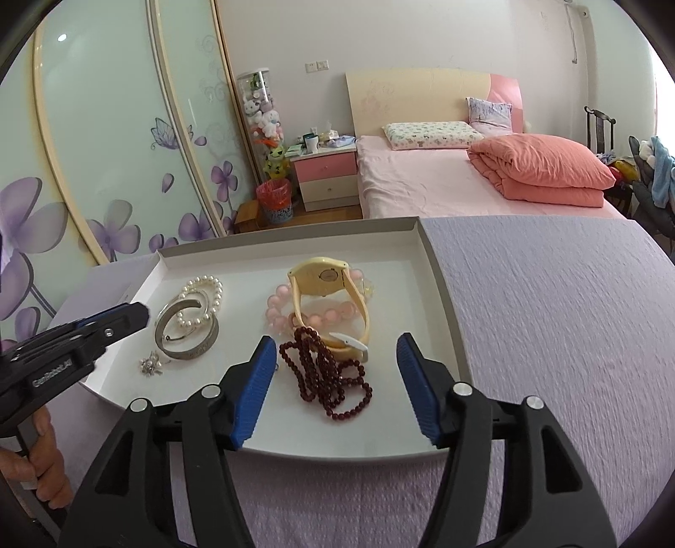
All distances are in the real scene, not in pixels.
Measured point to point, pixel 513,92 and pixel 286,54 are 6 feet apart.
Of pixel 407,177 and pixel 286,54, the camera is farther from pixel 286,54.
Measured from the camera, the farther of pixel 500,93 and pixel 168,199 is pixel 500,93.
